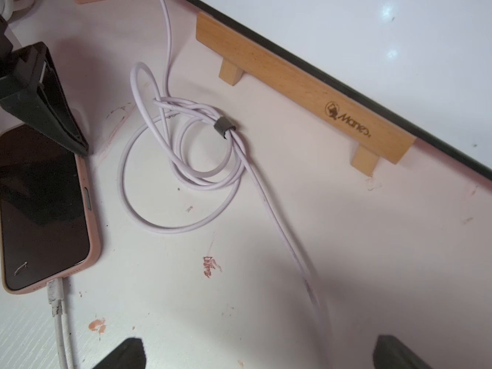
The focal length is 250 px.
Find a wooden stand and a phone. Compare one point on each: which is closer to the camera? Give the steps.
Wooden stand: at (300, 87), depth: about 18.3 cm
Phone: at (41, 208), depth: about 21.2 cm
Depths: 18.3 < 21.2
Closer to the camera: wooden stand
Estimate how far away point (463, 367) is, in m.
0.170
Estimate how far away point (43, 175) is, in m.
0.222
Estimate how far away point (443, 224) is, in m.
0.202
